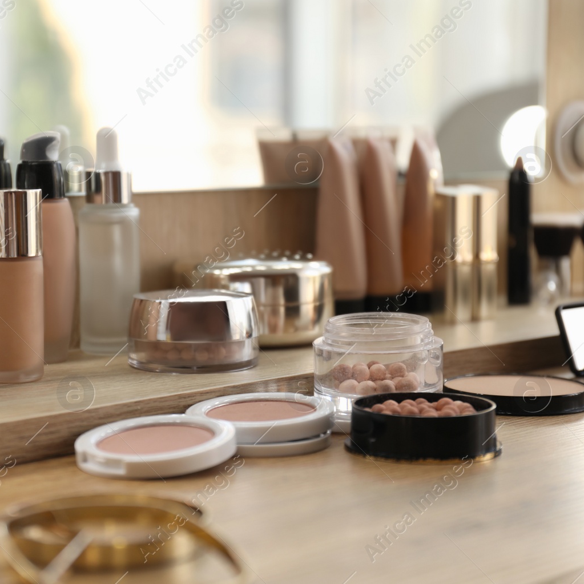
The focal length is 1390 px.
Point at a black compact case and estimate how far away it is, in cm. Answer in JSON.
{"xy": [422, 430], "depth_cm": 64.9}
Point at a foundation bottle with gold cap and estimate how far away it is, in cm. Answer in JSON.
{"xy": [12, 287], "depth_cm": 71.0}
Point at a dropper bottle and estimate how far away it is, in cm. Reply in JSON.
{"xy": [108, 252], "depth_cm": 80.6}
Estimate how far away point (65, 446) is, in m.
0.673
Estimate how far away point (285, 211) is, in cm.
92.9
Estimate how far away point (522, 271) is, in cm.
101.6
